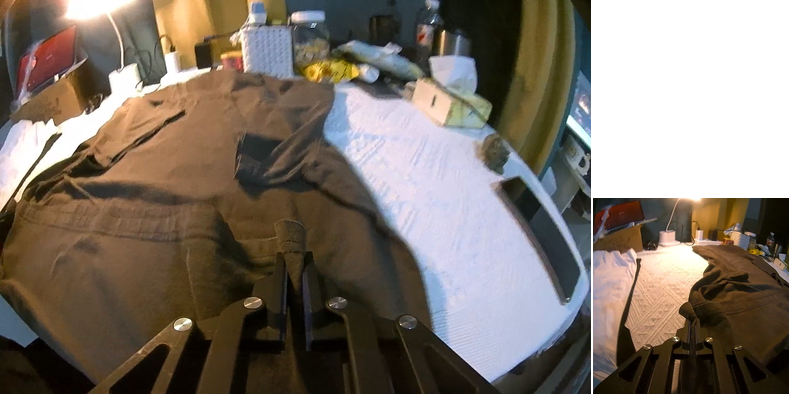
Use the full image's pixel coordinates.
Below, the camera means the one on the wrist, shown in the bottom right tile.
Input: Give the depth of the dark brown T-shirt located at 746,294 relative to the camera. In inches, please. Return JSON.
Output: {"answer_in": 7.5}
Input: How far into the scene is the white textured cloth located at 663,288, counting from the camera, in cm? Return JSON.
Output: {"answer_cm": 18.7}
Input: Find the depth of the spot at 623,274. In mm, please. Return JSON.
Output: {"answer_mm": 183}
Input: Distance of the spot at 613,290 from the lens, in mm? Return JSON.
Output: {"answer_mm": 145}
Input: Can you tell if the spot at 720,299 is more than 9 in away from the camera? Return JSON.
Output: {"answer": false}
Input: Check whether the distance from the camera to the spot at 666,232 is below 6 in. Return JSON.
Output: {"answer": false}
